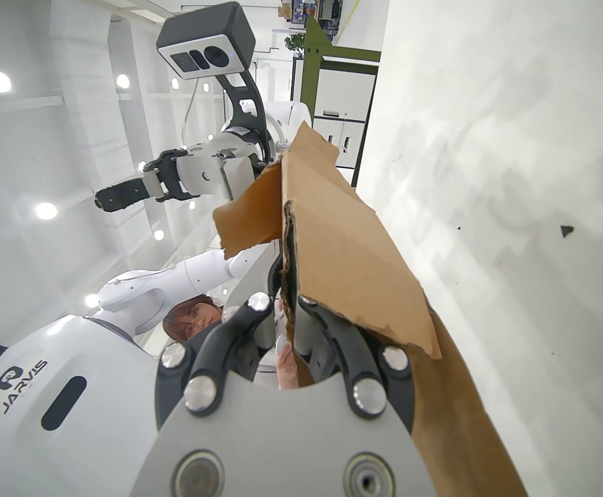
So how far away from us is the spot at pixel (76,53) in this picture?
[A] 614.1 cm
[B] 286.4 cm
B
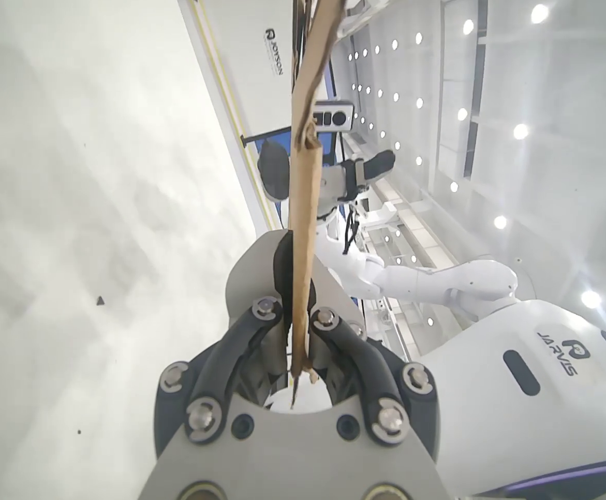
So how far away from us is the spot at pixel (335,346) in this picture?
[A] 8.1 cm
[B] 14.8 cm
A
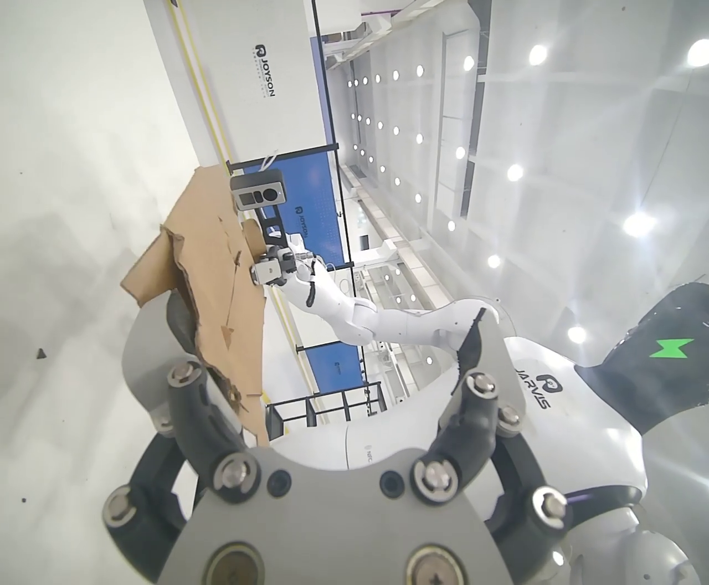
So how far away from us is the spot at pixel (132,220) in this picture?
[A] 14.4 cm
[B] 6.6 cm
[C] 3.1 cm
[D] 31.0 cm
D
